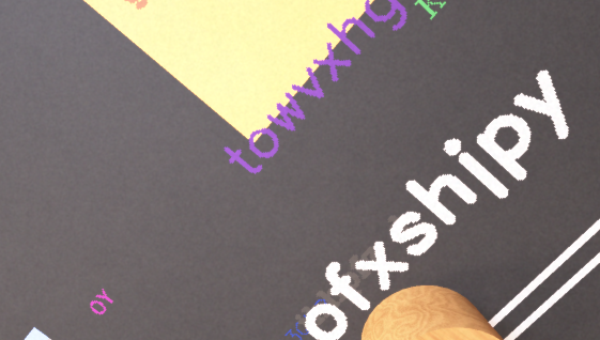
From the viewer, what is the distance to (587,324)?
193mm

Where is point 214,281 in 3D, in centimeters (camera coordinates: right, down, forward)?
(-3.6, 4.6, 18.5)

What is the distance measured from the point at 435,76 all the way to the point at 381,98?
0.83 inches

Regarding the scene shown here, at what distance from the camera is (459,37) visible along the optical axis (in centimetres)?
17.1

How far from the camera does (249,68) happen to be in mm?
171

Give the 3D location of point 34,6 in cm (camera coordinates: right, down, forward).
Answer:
(-9.7, -5.9, 16.4)

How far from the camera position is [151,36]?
16.7 cm

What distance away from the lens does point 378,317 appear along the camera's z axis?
182 mm

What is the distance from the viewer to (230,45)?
16.9 cm

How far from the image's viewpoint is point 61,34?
16.6 cm

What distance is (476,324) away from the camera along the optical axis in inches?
6.27

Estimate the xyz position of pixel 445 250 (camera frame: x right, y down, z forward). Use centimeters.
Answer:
(5.8, 3.3, 18.5)

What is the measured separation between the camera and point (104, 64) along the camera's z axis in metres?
0.169
